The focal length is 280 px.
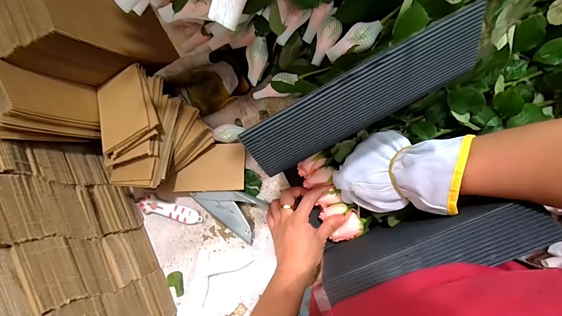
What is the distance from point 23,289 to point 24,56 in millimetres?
281

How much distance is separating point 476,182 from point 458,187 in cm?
1.6

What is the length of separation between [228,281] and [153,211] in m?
0.180

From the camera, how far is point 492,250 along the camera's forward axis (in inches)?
9.68

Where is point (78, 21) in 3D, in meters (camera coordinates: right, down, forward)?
(-0.282, -0.190, 0.384)

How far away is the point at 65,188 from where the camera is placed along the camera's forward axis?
0.387 metres

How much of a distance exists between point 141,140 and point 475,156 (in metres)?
0.408

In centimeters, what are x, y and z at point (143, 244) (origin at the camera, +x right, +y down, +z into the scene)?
(-23.8, 14.9, 47.6)

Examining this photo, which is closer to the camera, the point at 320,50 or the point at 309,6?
the point at 309,6

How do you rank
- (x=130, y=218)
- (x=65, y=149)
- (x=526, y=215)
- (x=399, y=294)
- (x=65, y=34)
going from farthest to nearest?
(x=130, y=218), (x=65, y=149), (x=65, y=34), (x=526, y=215), (x=399, y=294)

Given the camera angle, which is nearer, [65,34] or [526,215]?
[526,215]

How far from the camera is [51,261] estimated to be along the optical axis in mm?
320

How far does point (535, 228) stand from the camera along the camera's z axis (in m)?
0.245

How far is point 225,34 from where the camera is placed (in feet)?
1.328

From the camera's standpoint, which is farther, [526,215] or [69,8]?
[69,8]

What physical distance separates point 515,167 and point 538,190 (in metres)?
0.024

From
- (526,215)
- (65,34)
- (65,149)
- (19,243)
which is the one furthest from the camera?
(65,149)

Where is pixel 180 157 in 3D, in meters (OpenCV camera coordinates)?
(-0.166, -0.001, 0.455)

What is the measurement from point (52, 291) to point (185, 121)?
273 mm

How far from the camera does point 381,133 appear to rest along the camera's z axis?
36.2cm

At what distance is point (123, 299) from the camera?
388 mm

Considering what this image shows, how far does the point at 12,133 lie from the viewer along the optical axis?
339 millimetres

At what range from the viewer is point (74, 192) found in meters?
0.397
